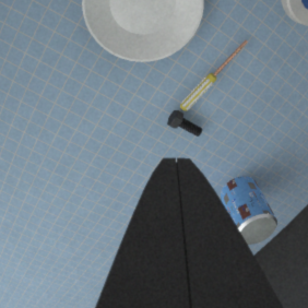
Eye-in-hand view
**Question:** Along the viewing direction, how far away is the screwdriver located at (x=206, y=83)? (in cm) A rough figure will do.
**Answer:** Looking through the camera, the screwdriver located at (x=206, y=83) is about 41 centimetres away.

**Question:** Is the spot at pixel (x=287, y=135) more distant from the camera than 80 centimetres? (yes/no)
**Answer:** no

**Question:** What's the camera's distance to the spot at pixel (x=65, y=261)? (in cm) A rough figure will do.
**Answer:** The distance between the lens and the spot at pixel (x=65, y=261) is 64 centimetres.

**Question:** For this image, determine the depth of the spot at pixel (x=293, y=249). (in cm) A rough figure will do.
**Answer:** From the viewpoint of this photo, the spot at pixel (x=293, y=249) is 74 centimetres away.

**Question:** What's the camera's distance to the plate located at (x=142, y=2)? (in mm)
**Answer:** Seen from the camera, the plate located at (x=142, y=2) lies at a depth of 353 millimetres.

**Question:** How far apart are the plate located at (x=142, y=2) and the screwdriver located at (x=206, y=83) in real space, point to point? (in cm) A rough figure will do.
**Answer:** Measured in 3D, the distance from the plate located at (x=142, y=2) to the screwdriver located at (x=206, y=83) is 15 centimetres.

